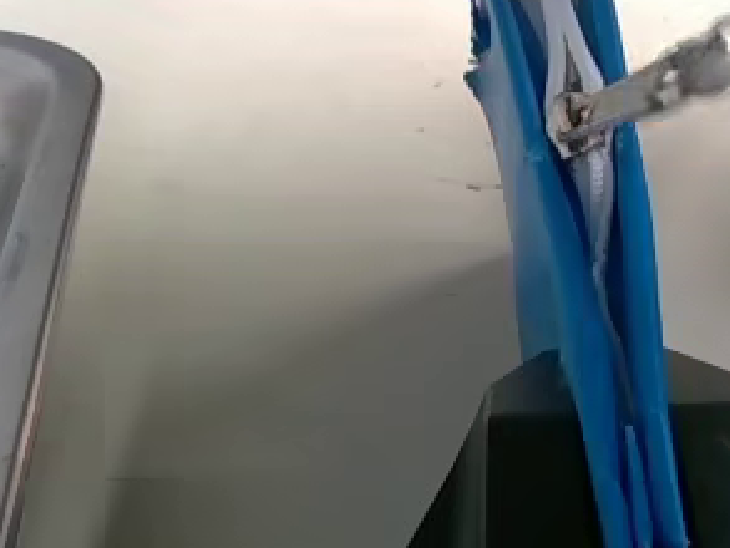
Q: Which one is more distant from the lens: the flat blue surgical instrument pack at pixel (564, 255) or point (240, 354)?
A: Point (240, 354).
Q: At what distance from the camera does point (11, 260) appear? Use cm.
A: 18.6 cm.
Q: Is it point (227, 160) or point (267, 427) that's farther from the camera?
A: Point (227, 160).
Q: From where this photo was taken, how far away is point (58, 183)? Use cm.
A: 21.1 cm.
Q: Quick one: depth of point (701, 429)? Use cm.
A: 6.9 cm.
